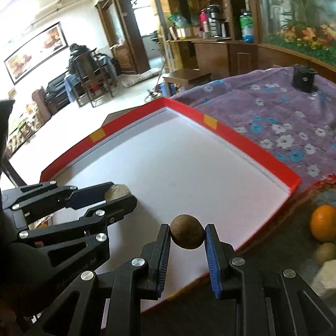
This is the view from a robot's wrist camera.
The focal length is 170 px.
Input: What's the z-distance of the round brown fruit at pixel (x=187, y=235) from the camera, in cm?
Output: around 10.3 cm
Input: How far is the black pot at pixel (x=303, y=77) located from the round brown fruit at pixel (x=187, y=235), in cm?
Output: around 43.0 cm
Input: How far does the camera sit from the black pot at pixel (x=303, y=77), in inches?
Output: around 10.2 in
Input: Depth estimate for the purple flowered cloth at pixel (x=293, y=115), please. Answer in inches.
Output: around 8.9 in
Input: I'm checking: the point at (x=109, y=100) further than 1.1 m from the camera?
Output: yes
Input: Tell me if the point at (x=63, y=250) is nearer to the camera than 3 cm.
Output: no
